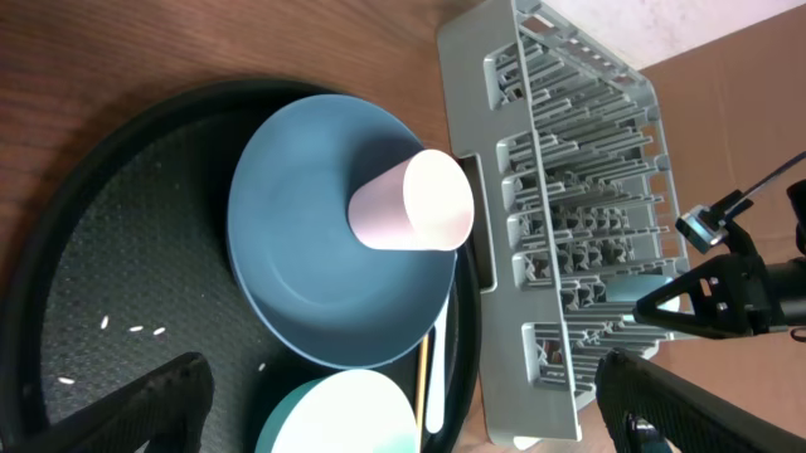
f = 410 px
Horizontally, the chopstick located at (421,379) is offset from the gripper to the right.
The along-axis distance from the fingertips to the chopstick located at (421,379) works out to 203mm.
